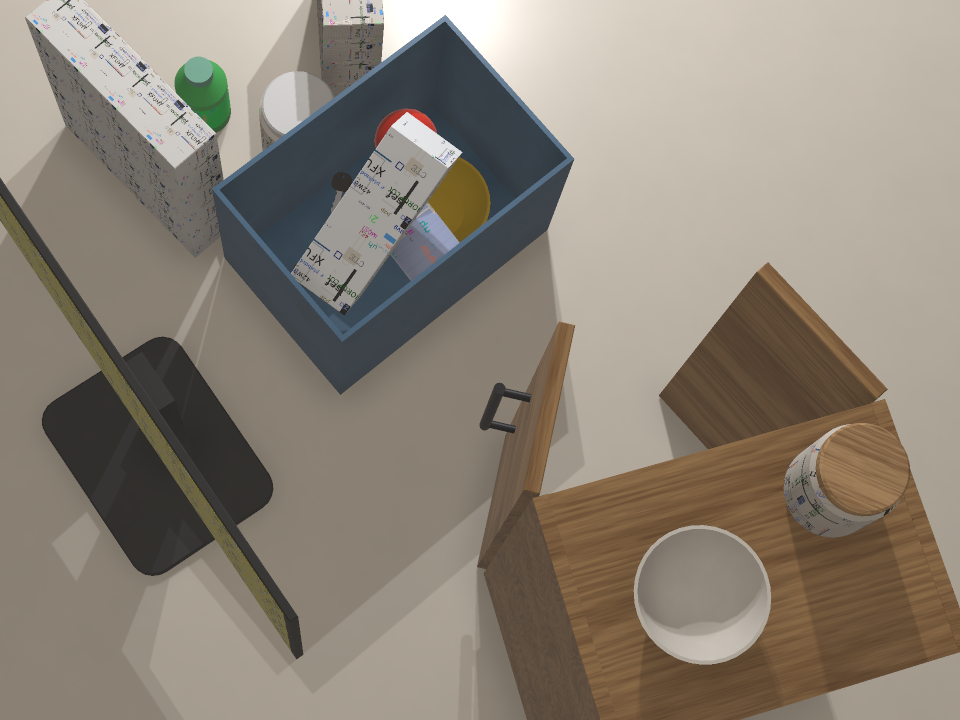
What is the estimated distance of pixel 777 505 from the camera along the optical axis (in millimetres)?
1436

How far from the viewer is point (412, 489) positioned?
187.7 centimetres

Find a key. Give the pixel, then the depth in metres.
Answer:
(340,186), 1.854 metres

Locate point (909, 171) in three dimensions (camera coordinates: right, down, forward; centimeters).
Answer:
(49.5, -21.7, 202.0)

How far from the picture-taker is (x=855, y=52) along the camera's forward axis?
2.052 metres

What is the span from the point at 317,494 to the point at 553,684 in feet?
1.328

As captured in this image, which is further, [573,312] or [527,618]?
[573,312]

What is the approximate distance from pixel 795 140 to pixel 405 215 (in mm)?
528

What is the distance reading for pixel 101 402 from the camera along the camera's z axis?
6.108 feet

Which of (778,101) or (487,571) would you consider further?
(778,101)

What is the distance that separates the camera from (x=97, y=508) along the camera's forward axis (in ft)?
6.014

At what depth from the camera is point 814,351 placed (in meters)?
1.502

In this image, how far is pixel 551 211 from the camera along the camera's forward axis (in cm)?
189.2

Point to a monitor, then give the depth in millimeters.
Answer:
(131, 461), 1848 millimeters

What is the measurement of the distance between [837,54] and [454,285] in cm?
56.3

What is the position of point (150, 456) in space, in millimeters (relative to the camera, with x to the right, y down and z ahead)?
(-349, 102, 1852)

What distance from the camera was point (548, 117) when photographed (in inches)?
78.67

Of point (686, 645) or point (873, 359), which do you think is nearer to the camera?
point (686, 645)

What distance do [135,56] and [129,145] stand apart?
102mm
